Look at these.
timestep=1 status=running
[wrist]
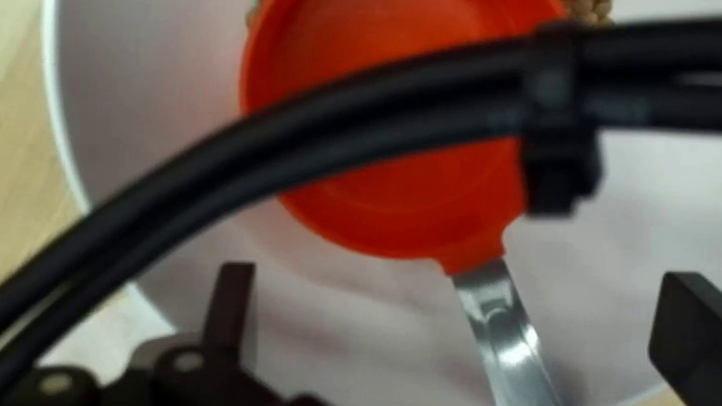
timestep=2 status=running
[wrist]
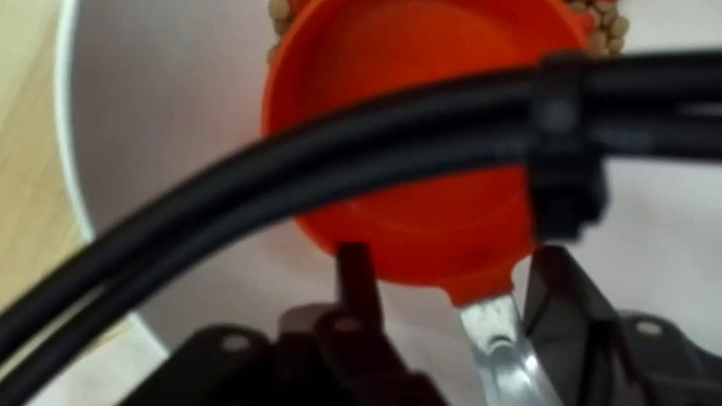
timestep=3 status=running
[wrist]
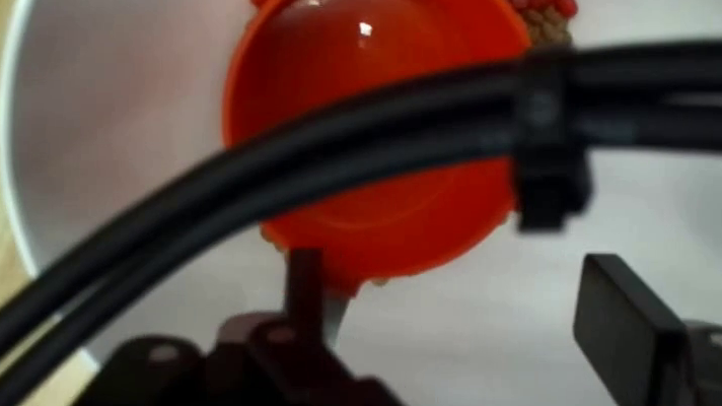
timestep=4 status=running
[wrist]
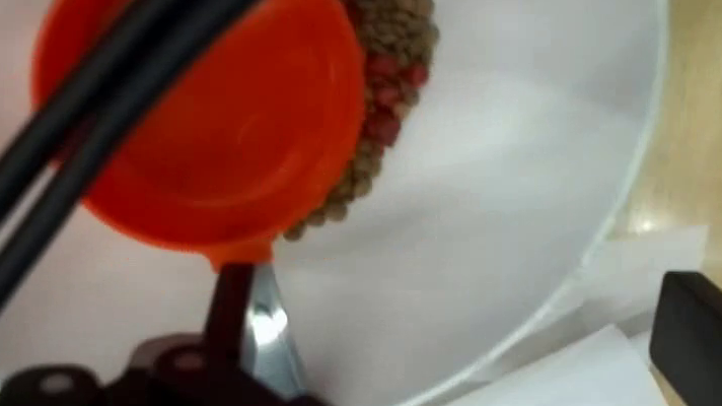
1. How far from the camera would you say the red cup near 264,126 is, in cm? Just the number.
19.7
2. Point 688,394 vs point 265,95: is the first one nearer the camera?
Yes.
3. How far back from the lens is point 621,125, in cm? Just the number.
18.6
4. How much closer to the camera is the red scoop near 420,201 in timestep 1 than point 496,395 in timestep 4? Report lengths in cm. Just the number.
9.2
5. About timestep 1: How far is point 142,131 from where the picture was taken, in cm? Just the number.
16.8
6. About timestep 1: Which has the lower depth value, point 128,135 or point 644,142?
point 128,135
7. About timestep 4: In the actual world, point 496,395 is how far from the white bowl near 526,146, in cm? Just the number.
11.6
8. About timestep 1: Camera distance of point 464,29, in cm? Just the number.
18.8
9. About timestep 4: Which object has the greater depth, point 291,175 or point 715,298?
point 291,175
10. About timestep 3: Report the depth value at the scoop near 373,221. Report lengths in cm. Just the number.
20.2
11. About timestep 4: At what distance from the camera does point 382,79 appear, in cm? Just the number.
20.7
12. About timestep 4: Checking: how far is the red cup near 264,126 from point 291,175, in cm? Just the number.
1.5
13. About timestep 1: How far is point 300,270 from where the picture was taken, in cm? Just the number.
19.7
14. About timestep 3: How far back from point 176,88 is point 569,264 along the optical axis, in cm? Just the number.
3.4
